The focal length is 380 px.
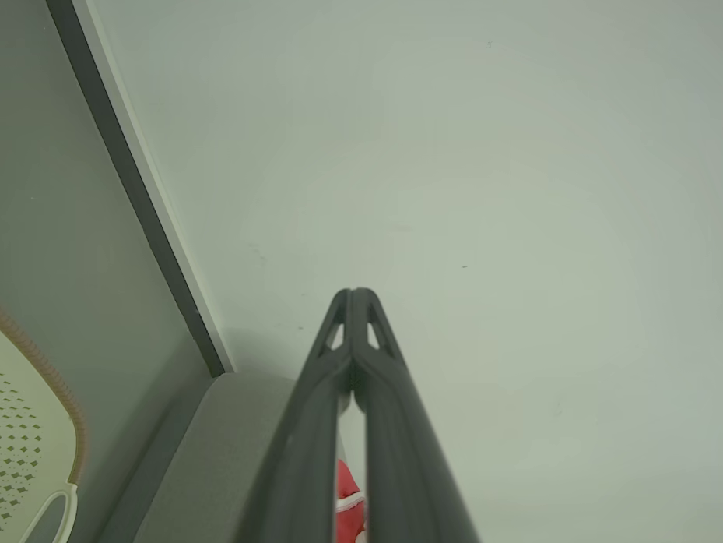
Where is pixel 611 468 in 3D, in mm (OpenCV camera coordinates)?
(612, 482, 898)

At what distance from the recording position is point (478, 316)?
0.73 metres

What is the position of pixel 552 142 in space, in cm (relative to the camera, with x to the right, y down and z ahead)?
(28.3, -19.2, 57.0)

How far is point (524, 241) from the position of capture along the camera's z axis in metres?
0.66

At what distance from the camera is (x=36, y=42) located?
497 mm

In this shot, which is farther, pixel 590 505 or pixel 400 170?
pixel 590 505

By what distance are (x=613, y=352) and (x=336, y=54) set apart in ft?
2.34

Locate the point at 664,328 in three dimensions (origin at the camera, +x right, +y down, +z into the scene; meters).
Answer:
(0.551, 0.103, 0.682)

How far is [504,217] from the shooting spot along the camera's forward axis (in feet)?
2.09

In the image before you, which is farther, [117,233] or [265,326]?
[265,326]

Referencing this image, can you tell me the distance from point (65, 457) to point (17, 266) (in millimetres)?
264

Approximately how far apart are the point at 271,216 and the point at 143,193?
220mm

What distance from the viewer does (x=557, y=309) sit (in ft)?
2.31

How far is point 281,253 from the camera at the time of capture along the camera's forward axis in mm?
682

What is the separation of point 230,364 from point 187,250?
29.6cm

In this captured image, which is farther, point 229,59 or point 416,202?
point 416,202

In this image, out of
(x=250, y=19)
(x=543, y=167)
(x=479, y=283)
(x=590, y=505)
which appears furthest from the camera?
(x=590, y=505)

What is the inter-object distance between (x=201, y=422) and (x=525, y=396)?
0.66 meters

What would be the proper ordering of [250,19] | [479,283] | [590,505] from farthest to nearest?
[590,505], [479,283], [250,19]

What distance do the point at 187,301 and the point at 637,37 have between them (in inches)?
32.98

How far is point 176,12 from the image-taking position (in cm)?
48.8

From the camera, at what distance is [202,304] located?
74.9 cm

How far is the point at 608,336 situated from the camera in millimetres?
708
